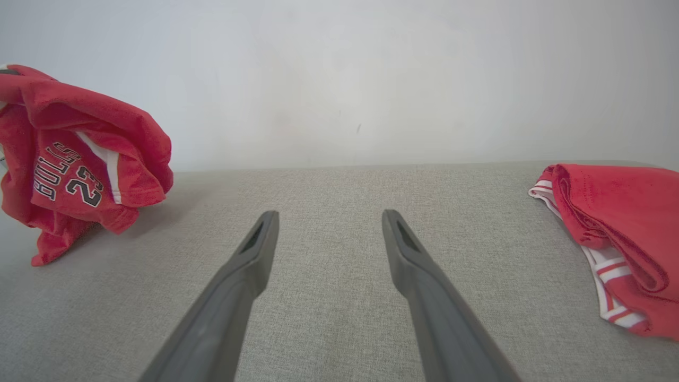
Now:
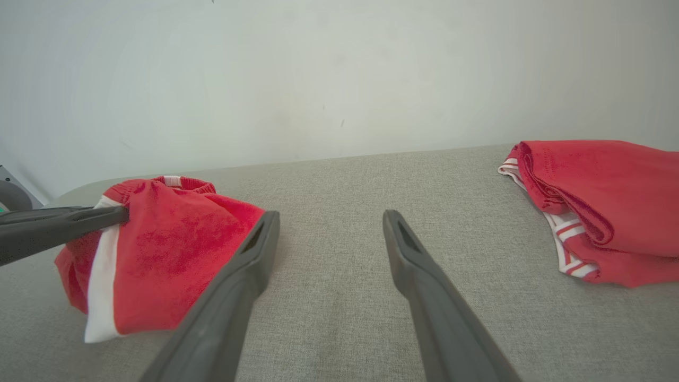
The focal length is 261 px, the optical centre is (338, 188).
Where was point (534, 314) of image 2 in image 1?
[574, 368]
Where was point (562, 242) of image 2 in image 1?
[603, 282]
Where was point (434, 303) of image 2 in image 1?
on the gripper
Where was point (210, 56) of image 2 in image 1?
[226, 54]
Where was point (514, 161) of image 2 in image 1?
[548, 184]
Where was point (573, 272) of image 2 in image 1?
[616, 321]
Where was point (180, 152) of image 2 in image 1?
[190, 149]
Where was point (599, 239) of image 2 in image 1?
[650, 285]
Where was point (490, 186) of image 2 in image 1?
[521, 210]
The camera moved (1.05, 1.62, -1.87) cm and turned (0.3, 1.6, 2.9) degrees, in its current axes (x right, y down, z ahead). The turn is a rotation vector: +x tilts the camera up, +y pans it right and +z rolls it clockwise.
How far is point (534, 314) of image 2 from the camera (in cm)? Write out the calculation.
Same point in image 1: (574, 368)
Lens distortion: too large to triangulate
Depth by eye ≈ 16.3 cm
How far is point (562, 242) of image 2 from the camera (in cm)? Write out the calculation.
Same point in image 1: (603, 282)
Lens distortion: too large to triangulate
Depth by eye ≈ 19.5 cm
